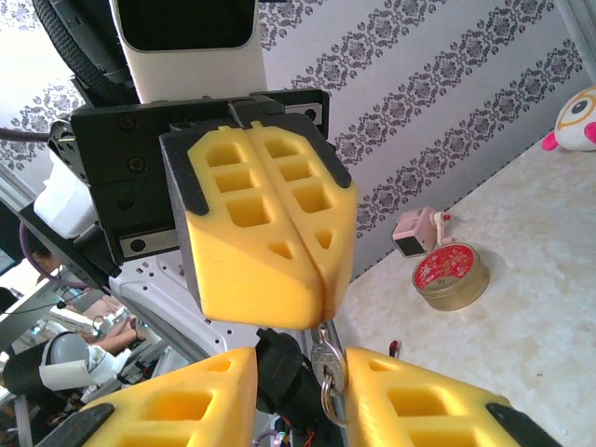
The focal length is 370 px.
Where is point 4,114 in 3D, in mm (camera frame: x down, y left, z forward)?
(-207, 538, 663)

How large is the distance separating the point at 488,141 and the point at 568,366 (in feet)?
1.695

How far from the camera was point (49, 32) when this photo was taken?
0.649 ft

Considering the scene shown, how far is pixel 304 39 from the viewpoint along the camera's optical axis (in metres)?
0.659

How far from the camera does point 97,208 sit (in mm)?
136

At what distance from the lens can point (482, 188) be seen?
0.684 m

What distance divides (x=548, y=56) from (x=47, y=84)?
0.938 meters

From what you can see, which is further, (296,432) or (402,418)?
(296,432)

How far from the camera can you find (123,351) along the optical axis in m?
1.297

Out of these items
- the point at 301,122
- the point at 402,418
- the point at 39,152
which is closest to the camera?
the point at 402,418

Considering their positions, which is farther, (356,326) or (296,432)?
(356,326)

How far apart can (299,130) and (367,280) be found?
0.608 metres

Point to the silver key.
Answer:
[327,363]

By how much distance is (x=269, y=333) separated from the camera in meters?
0.472

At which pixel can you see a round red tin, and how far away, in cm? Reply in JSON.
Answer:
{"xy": [452, 277], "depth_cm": 49.4}

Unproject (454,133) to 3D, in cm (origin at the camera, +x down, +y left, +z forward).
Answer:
(-18.9, -31.5, 73.2)

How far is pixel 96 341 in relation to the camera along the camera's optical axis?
4.125 feet

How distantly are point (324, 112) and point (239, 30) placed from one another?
55mm

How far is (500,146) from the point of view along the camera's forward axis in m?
0.746
